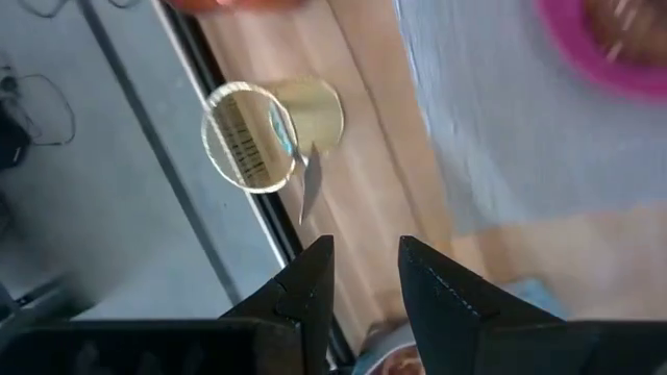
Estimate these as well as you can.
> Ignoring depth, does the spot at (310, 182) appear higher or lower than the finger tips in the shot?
higher
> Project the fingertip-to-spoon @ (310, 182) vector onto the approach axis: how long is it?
24.5 cm
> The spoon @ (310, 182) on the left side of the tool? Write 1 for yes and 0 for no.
1
